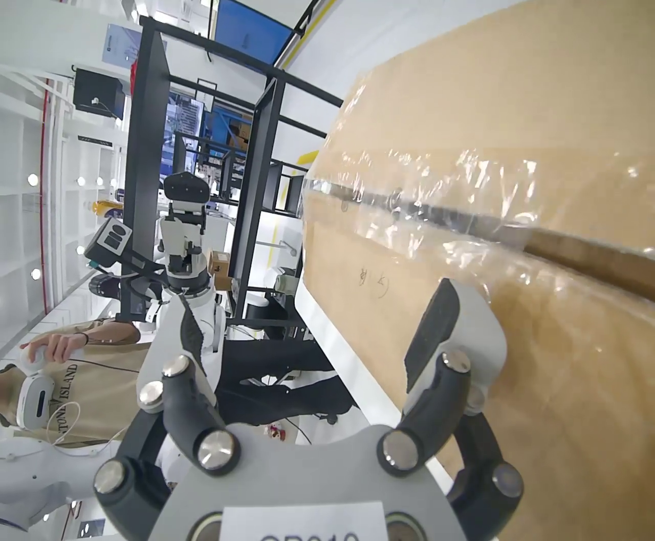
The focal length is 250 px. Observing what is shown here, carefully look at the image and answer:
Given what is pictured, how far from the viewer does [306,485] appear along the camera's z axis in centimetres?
5.7

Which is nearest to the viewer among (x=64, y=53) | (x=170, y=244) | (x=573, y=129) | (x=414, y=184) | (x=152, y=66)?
(x=573, y=129)

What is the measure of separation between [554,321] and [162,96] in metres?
1.077

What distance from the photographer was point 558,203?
87 millimetres

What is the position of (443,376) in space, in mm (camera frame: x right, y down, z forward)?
(35, 29, 67)

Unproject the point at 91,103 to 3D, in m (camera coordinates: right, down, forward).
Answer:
(-3.007, -2.272, 3.091)

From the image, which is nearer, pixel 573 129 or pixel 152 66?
pixel 573 129

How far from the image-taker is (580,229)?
0.080 metres

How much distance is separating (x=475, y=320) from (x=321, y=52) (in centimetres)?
307.3

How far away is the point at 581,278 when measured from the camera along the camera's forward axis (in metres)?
0.082

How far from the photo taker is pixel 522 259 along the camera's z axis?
3.92 inches

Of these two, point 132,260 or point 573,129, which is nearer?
point 573,129

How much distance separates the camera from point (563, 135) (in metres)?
0.090

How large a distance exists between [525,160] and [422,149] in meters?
0.066

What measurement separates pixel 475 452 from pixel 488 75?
0.578 ft

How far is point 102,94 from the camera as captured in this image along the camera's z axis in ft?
10.060

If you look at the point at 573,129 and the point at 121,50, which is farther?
the point at 121,50

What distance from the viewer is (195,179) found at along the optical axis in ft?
1.119

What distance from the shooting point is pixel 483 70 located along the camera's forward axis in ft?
0.420

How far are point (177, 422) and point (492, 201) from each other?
14.4 cm

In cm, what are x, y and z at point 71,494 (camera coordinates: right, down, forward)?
(-40.7, 36.7, 37.7)

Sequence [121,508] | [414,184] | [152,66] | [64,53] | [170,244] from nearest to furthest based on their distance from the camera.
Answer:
[121,508] < [414,184] < [170,244] < [152,66] < [64,53]

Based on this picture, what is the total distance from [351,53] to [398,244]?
234.4 cm
